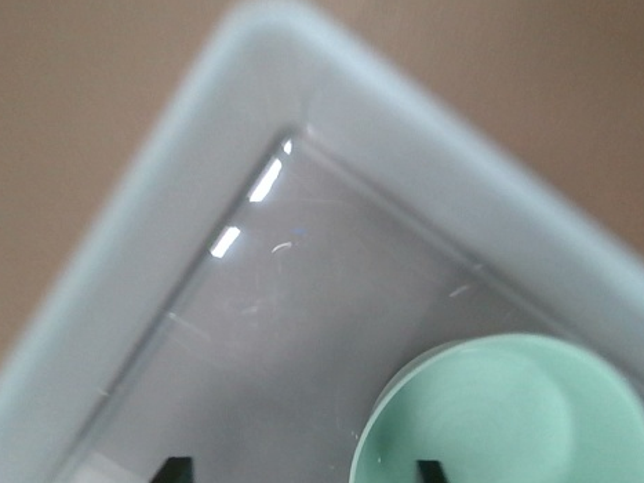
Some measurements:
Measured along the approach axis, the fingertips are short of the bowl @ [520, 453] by 8 cm.
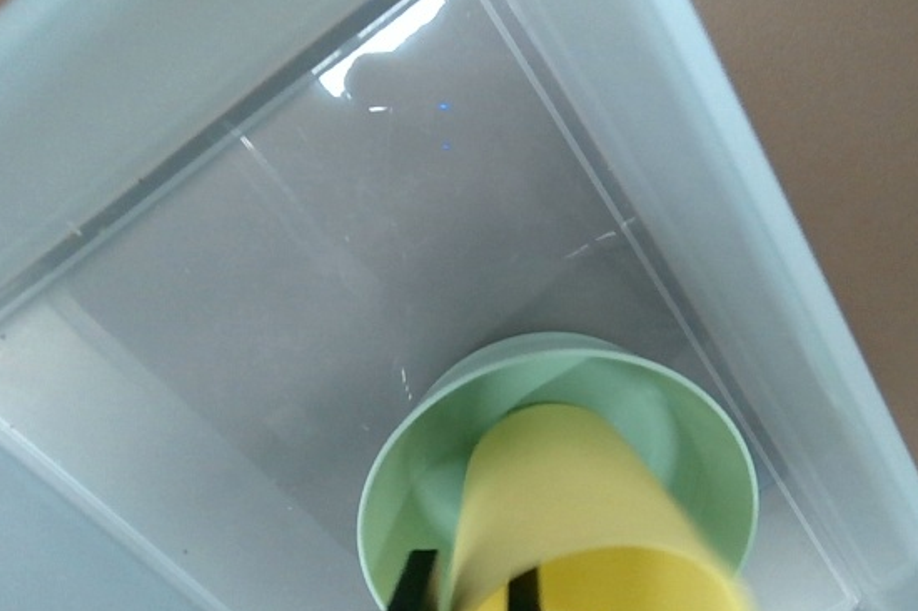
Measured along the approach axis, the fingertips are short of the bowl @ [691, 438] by 5 cm.
